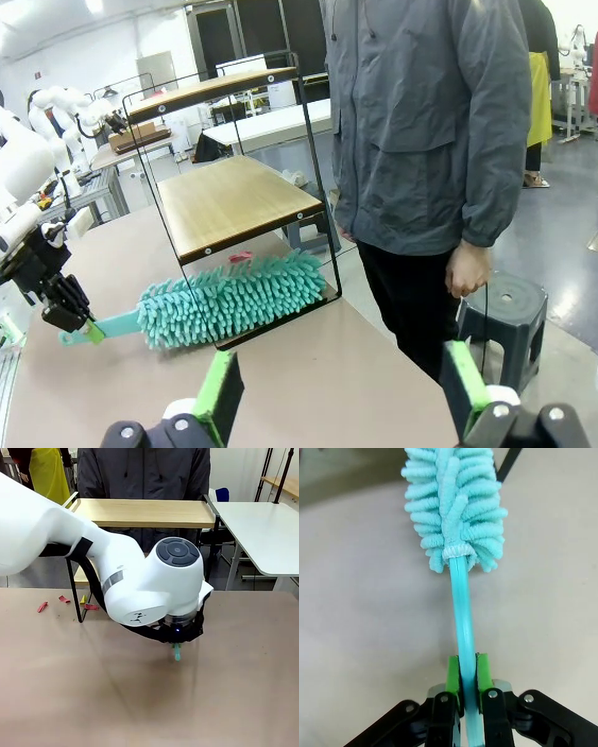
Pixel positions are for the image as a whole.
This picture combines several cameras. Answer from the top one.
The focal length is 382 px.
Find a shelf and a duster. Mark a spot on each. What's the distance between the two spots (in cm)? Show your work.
Shelf: at (236, 200), depth ≈ 57.6 cm
Duster: at (236, 295), depth ≈ 54.6 cm
Gap across the image ≈ 14.4 cm
Depth gap = 57.6 − 54.6 = 3.0 cm
Total distance = √(gap across the image² + depth gap²) = √(14.4² + 3.0²) = 14.7 cm
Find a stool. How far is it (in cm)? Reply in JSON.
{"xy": [504, 306], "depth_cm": 111.1}
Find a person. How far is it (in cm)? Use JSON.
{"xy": [431, 119], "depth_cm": 57.5}
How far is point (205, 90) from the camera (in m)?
0.385
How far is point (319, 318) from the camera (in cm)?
55.6
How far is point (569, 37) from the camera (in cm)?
328.0
